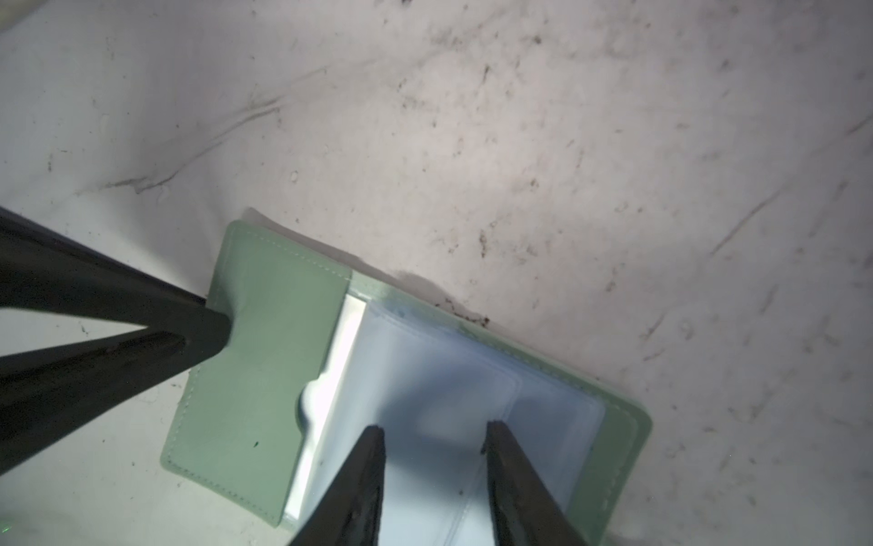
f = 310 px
Q1. Quick one: lateral offset from the jaws to the sage-green book-like card holder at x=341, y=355, in mm? A rough figure will do. Digits only. Count right as positive.
A1. -35

Q2. how much further forward from fingertips to the sage-green book-like card holder
Give it in mm. A rough figure will do. Digits only.
A2. 27

